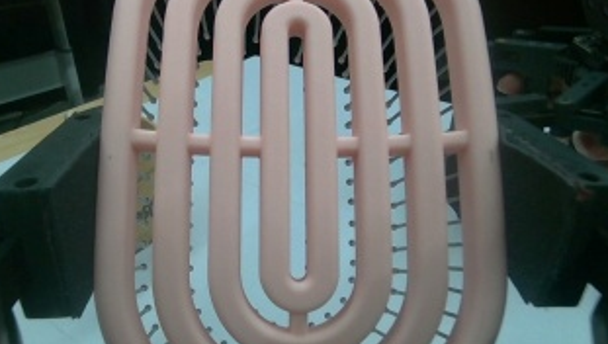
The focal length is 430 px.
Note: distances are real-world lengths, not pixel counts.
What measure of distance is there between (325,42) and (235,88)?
0.76 inches

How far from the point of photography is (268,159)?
0.075 m

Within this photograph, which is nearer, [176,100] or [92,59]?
[176,100]

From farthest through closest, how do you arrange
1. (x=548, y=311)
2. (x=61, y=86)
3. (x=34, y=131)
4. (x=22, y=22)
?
(x=61, y=86), (x=22, y=22), (x=34, y=131), (x=548, y=311)

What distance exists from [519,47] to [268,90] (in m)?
0.283

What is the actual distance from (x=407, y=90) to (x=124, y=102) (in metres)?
0.049

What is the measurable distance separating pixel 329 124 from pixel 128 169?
0.117ft

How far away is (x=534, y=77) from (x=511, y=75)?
19 mm

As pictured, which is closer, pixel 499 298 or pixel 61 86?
pixel 499 298

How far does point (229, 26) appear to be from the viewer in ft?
0.255

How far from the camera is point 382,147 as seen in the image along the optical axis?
0.245 feet

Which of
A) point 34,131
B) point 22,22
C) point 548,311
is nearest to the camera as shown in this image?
point 548,311

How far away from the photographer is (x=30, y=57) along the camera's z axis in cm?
157.7

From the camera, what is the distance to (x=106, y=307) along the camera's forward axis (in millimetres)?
66

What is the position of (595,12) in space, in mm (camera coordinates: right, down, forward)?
(167, -92, 254)

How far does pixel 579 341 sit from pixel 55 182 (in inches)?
11.46

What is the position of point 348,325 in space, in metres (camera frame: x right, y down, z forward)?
(0.007, 0.025, 0.072)

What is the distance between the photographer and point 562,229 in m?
0.067

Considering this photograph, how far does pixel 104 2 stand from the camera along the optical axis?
1.933 m

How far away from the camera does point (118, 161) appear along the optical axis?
68 mm

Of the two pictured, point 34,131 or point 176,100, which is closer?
point 176,100

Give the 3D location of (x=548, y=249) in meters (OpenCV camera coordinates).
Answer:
(0.038, 0.012, 0.070)

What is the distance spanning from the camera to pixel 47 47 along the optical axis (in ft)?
5.306
